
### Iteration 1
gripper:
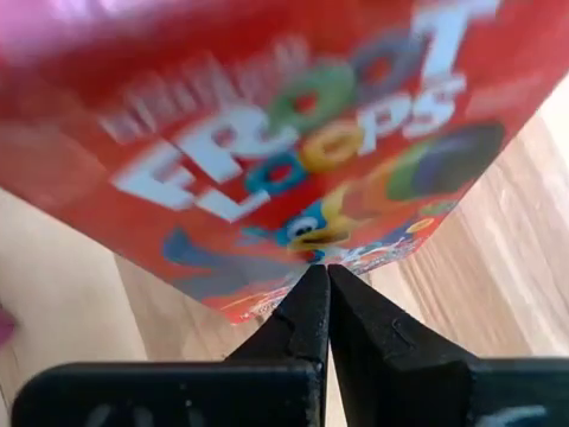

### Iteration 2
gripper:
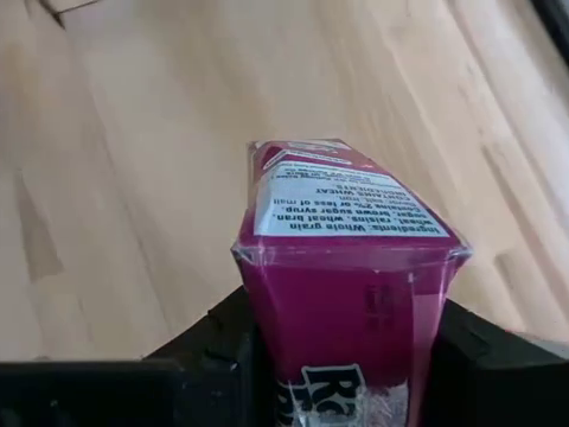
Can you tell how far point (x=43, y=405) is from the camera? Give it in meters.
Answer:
0.036 meters
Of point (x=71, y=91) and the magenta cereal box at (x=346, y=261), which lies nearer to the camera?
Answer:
the magenta cereal box at (x=346, y=261)
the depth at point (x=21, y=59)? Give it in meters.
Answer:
0.413 meters
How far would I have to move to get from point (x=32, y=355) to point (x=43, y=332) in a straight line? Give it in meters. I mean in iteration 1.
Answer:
0.009 meters
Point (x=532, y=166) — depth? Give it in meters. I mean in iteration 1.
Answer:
0.158 meters
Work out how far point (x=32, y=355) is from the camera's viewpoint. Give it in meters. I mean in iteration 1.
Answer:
0.145 meters
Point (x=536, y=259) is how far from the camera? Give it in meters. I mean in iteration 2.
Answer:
0.400 meters
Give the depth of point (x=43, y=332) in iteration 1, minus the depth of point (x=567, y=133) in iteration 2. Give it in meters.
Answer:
-0.275 meters
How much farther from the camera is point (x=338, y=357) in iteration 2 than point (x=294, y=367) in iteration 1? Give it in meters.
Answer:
0.033 meters
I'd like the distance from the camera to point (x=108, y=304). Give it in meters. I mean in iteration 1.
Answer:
0.149 meters
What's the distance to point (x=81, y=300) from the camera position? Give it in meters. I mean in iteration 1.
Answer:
0.149 meters
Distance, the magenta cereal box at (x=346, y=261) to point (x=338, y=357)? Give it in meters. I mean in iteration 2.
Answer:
0.017 meters
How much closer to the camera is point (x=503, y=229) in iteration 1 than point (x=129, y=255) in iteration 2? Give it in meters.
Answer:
0.232 meters
